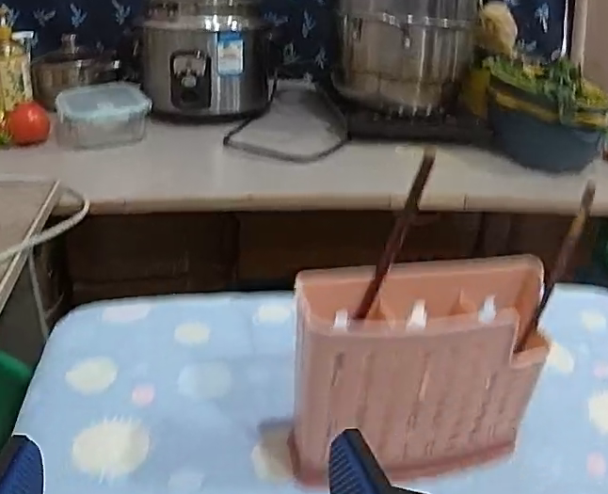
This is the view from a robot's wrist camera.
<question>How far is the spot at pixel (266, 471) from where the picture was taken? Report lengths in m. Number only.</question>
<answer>0.411</answer>
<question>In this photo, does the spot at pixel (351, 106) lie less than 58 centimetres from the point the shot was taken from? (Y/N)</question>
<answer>N.</answer>
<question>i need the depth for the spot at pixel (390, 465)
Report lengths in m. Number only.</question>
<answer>0.399</answer>
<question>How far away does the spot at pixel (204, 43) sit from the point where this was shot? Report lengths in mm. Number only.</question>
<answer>940</answer>
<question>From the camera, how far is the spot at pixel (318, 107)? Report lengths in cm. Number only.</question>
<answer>117.0</answer>
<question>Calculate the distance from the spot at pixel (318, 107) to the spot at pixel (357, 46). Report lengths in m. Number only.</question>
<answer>0.234</answer>
